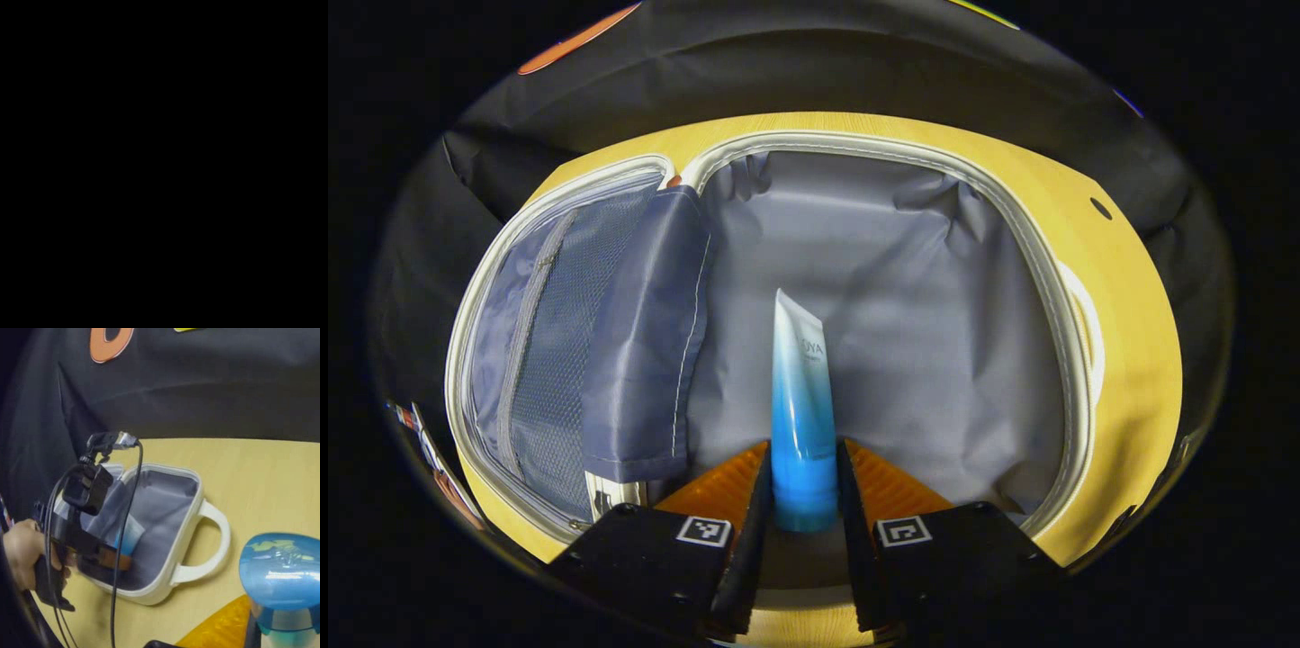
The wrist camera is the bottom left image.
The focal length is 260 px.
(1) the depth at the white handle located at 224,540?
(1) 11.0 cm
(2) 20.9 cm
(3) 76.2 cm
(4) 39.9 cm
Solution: (4)
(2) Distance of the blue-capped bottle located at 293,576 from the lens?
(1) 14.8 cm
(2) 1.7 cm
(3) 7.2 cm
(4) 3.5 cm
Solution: (3)
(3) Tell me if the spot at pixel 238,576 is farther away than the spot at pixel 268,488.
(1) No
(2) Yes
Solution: (1)
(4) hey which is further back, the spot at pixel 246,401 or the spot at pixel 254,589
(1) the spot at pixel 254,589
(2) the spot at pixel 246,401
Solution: (2)
